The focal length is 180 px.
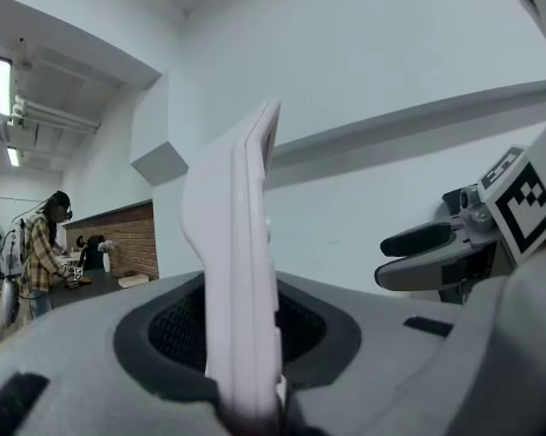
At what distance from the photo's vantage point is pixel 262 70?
682 mm

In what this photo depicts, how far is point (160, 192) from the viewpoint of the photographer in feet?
3.087

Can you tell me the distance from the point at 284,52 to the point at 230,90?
0.338 m

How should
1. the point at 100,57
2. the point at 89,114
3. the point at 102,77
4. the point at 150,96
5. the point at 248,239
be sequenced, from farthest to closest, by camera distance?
1. the point at 89,114
2. the point at 102,77
3. the point at 150,96
4. the point at 100,57
5. the point at 248,239

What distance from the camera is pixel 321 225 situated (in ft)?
2.656

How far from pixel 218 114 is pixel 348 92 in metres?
0.624

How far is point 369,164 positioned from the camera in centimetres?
72.2

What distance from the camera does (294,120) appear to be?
659 millimetres

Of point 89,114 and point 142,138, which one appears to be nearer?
point 142,138

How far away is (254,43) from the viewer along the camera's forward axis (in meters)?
0.678

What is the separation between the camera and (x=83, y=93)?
1.160m

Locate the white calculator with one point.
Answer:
(239, 272)

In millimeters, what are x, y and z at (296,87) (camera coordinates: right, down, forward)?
(125, -544, 640)

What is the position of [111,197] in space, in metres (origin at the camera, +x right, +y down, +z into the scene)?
(-1.654, -0.145, 1.366)

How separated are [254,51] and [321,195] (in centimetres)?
82.8

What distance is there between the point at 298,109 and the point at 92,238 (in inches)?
111.29

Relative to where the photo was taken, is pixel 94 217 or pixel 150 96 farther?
pixel 94 217

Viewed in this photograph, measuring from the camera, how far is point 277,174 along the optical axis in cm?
86.1
